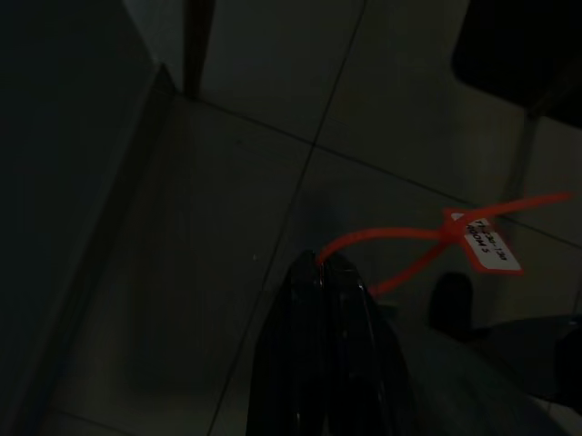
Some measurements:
[INFO] camera range to the floor at x=254, y=163: 66.0 cm.
[INFO] the spot at pixel x=133, y=157 z-depth: 58.5 cm.
[INFO] camera range to the spot at pixel x=353, y=94: 69.2 cm.
[INFO] measured distance the spot at pixel x=353, y=94 to the floor at x=254, y=163: 22.9 cm.
[INFO] camera range to the spot at pixel x=525, y=120: 72.4 cm.
